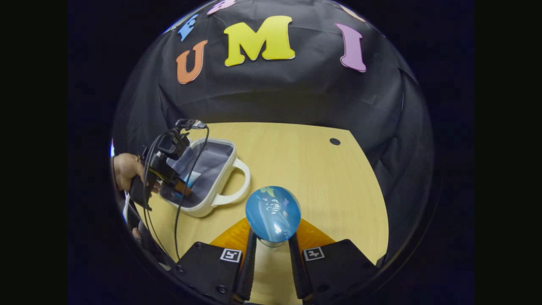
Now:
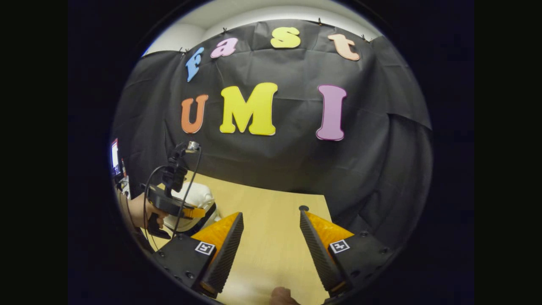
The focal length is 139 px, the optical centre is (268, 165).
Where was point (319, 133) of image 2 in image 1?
[343, 60]
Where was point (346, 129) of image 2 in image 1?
[367, 65]
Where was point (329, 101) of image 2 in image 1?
[348, 37]
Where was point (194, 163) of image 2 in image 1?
[196, 112]
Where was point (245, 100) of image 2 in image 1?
[255, 30]
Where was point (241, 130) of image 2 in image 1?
[253, 58]
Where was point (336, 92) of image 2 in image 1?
[352, 32]
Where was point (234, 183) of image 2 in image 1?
[247, 120]
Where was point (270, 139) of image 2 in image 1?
[290, 63]
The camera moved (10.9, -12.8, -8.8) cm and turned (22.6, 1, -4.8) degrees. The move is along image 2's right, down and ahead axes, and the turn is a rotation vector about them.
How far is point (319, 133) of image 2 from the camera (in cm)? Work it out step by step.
In image 1: (343, 60)
Lens distortion: too large to triangulate
Depth by eye ≈ 66.5 cm
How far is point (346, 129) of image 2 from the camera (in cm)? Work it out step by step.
In image 1: (367, 65)
Lens distortion: too large to triangulate
Depth by eye ≈ 63.9 cm
